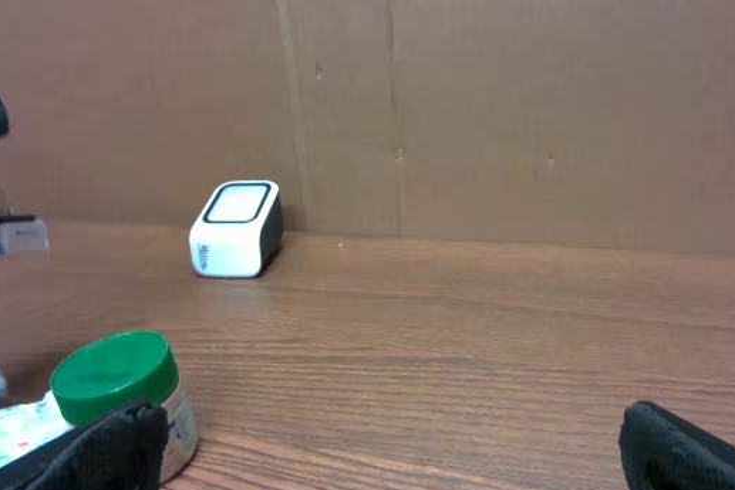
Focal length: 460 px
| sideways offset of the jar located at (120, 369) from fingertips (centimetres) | 17.3 to the left |
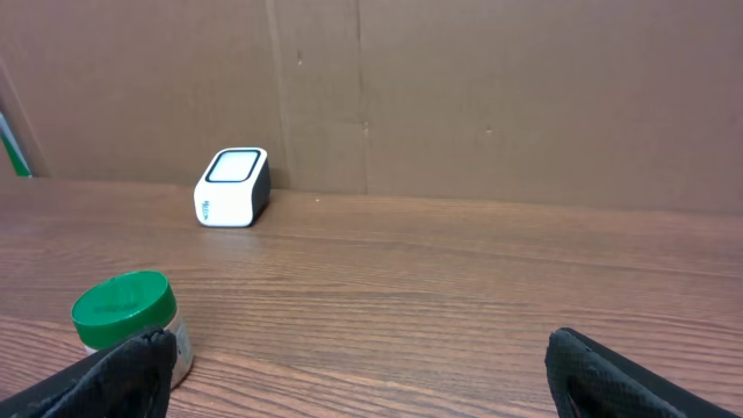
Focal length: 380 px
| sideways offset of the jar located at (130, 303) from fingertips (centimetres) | 17.7 to the left |
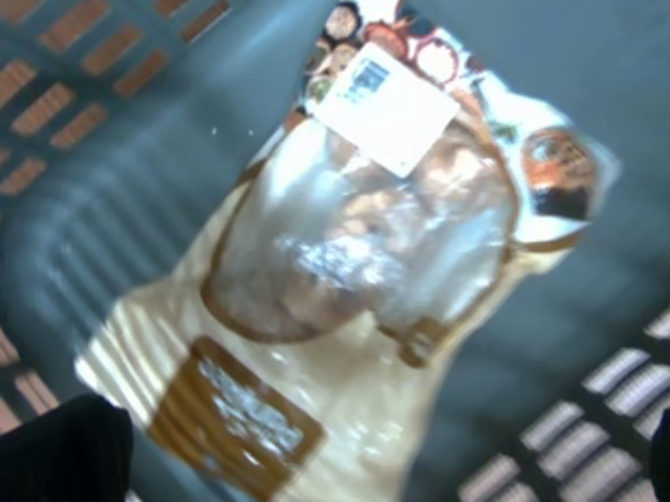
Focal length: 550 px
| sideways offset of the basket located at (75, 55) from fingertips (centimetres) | 11.9 to the left |
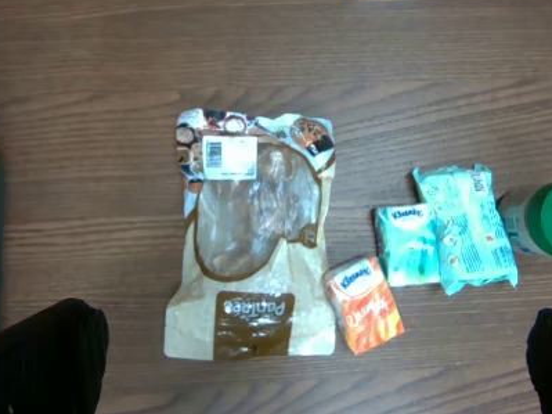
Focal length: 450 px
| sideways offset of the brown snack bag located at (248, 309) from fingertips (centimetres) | 6.0 to the left |
